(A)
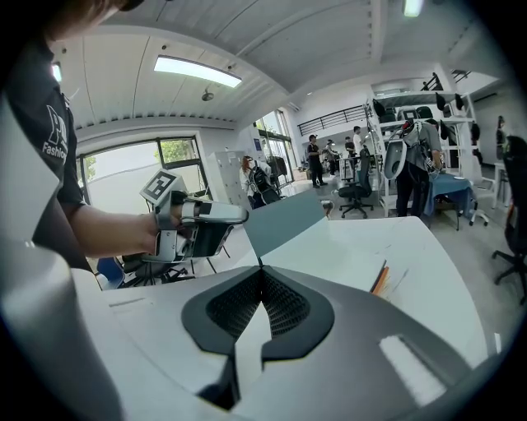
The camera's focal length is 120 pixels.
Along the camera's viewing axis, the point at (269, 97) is 2.38 m out.
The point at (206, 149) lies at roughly 2.78 m from the camera.
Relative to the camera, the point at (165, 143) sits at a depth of 2.23 m.
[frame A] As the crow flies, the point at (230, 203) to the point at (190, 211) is 2.68 m.
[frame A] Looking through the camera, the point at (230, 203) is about 2.78 m away.
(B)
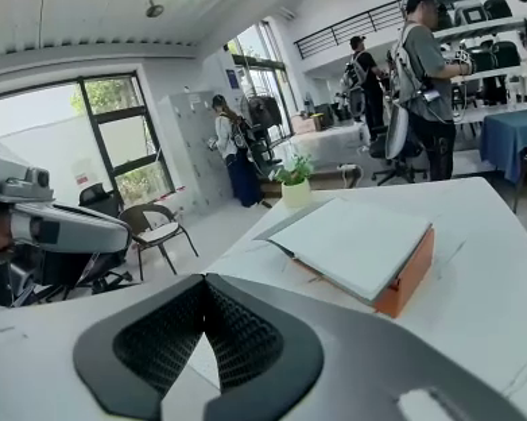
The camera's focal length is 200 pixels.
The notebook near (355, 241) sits 0.34 m from the camera.
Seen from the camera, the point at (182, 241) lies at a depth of 2.32 m.
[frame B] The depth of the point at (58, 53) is 1.19 m.
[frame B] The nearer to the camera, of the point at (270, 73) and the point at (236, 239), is the point at (236, 239).
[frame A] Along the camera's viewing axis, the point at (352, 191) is 1.84 m out.
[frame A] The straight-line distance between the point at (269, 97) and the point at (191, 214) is 3.42 m.
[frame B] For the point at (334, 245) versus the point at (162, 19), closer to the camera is the point at (334, 245).
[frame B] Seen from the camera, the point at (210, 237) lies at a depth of 2.30 m.
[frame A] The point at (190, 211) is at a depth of 0.18 m.
